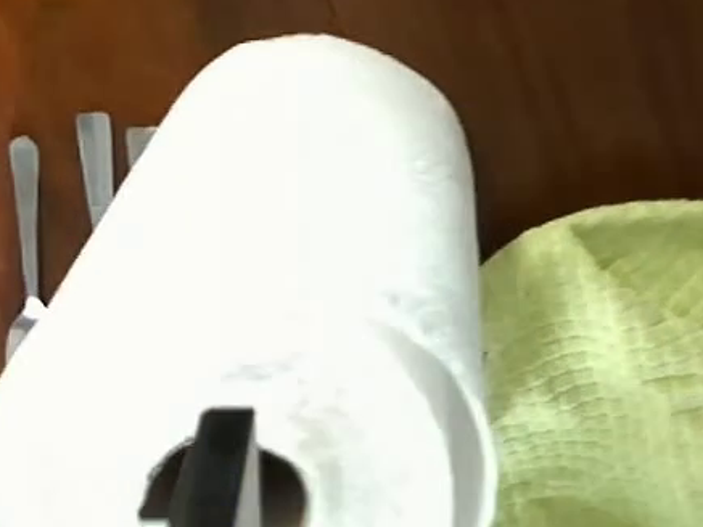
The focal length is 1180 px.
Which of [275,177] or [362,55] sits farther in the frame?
[362,55]

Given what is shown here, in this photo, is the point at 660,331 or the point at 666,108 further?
the point at 666,108

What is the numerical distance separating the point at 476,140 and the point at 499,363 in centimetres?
10.5

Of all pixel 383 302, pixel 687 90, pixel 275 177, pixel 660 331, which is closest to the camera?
pixel 383 302

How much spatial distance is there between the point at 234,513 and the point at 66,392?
0.176m

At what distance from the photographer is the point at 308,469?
0.296 meters

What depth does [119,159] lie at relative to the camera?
1.855ft

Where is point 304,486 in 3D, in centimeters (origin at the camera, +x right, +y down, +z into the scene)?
(-1.2, 5.7, 29.8)

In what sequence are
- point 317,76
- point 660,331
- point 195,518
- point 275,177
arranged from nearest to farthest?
point 195,518 < point 275,177 < point 317,76 < point 660,331

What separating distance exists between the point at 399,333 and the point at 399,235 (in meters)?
0.060

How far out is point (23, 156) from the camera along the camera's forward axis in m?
0.567

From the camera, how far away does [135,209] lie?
1.199ft

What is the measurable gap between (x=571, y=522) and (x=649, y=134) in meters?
0.196

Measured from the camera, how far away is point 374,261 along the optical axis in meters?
0.313

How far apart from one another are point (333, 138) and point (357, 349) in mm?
133

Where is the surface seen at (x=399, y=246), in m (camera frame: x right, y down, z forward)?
(0.014, -0.005, 0.331)

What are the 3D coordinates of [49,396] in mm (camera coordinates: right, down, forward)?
(-75, 33, 294)

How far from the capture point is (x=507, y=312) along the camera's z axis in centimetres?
52.6

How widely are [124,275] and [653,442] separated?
1.009 ft

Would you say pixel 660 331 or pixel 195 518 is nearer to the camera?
pixel 195 518

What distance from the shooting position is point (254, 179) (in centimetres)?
35.8

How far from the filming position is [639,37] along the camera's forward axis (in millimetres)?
535

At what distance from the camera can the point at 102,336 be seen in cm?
28.9
